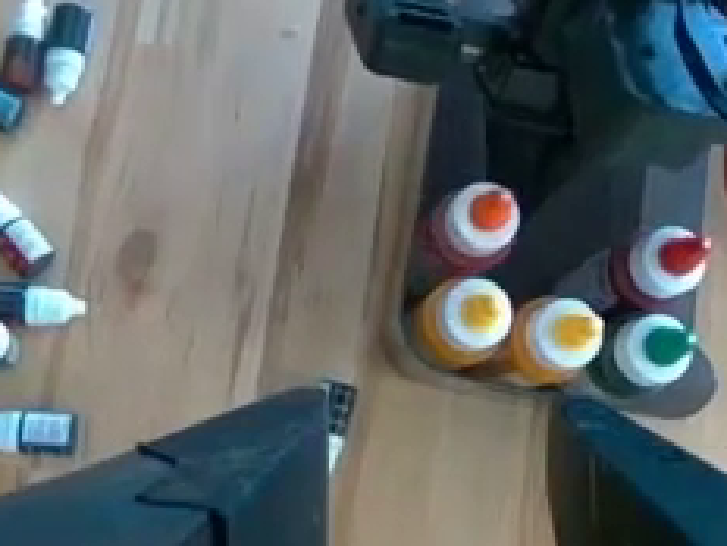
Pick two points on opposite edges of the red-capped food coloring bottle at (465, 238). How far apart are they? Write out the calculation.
True size: about 3.4 cm
Edge pixels: (454, 191), (473, 271)
Size in the image = sqrt((473 - 454)^2 + (271 - 191)^2) = 82 px
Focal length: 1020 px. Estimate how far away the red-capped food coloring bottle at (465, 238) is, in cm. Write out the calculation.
Distance = focal length * true size / size in the image = 1020 * 3.4 / 82 = 42.3 cm
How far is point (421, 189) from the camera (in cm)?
50.4
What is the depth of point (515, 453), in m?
0.487
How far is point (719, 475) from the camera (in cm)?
8.4
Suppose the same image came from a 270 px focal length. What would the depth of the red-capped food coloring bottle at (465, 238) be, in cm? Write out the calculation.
Distance = focal length * true size / size in the image = 270 * 3.4 / 82 = 11.2 cm
